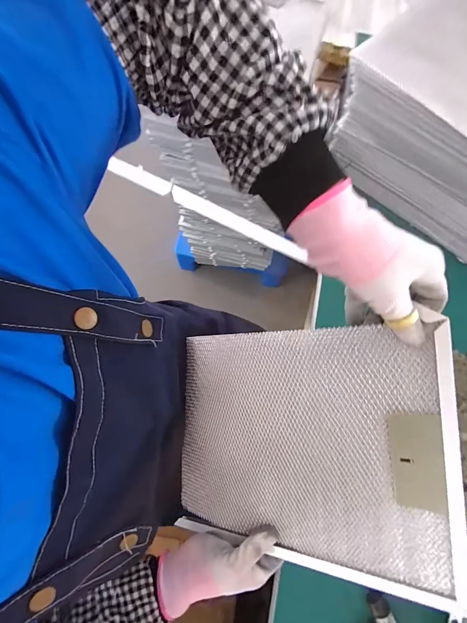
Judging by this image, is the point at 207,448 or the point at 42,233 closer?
the point at 42,233

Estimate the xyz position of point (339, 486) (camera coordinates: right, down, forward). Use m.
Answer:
(0.111, 0.184, 0.306)

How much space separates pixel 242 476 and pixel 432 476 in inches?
8.13

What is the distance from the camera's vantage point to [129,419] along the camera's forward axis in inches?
9.43

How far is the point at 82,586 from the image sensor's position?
0.728 feet

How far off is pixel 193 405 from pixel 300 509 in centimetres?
19.1

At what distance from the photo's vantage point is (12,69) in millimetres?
155

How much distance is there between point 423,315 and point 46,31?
314 millimetres

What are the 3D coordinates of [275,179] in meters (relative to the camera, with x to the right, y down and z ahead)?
(0.033, -0.102, 0.243)

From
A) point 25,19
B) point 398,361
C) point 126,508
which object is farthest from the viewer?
point 398,361

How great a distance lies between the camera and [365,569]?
0.959 ft

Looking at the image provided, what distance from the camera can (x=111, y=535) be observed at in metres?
0.234

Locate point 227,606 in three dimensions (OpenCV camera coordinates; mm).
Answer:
(-13, 602, 576)

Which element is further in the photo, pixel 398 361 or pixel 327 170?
pixel 398 361

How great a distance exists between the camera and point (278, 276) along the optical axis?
1.242 m

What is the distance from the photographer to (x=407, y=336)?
0.259m

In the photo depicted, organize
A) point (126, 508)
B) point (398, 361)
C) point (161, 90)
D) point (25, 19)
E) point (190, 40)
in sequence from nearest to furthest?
point (25, 19) → point (190, 40) → point (161, 90) → point (126, 508) → point (398, 361)

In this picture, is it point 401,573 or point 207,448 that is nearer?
point 401,573

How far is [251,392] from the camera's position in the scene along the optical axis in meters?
0.361

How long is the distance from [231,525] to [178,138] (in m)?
0.633

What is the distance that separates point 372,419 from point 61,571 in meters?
0.284

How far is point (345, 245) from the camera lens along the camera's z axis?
21.8cm

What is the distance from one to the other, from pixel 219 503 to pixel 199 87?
44.5 cm
